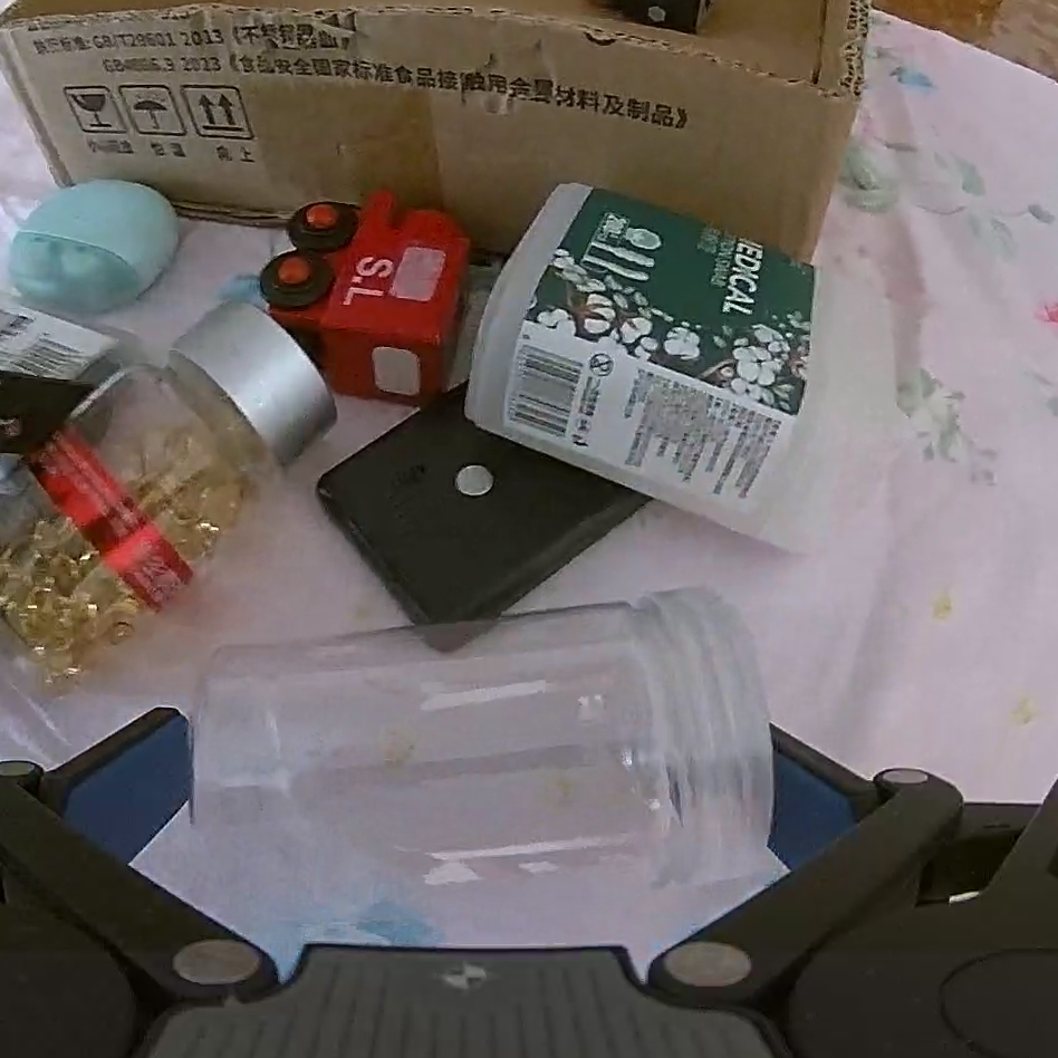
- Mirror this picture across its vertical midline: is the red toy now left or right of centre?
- right
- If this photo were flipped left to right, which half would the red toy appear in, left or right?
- right
